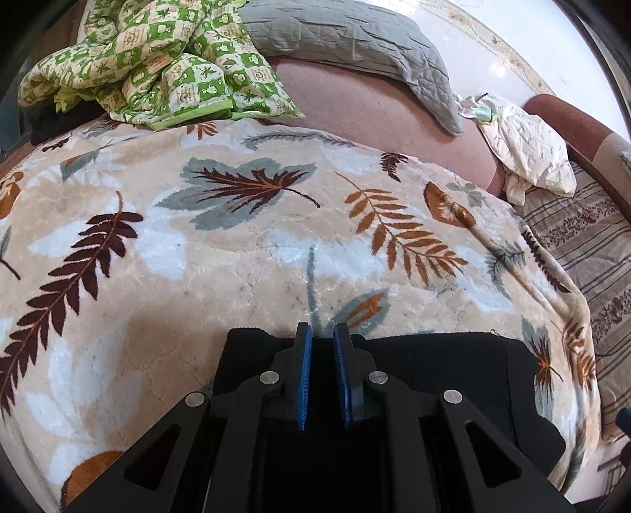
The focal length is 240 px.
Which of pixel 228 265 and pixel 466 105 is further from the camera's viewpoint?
pixel 466 105

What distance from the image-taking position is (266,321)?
0.429 ft

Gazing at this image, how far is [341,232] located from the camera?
0.201m

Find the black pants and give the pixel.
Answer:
(434, 367)

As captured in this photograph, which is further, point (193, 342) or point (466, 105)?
point (466, 105)

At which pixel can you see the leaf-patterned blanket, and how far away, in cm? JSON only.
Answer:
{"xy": [237, 257], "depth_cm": 15.4}

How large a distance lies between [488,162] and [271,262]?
1.979ft

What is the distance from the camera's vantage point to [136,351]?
97 mm

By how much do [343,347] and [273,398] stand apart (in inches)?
1.47

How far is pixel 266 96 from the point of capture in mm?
314

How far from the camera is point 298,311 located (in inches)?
5.53

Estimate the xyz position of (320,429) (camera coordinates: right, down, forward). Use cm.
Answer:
(0.3, 7.1, 9.3)

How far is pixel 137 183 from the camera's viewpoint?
175 millimetres

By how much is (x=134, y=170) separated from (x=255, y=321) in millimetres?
210

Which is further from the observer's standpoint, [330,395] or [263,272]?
[263,272]

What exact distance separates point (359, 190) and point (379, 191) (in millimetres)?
33

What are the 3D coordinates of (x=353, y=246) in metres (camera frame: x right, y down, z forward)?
(0.031, -0.020, 0.193)

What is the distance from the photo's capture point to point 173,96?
242 mm

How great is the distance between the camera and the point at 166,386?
92 mm
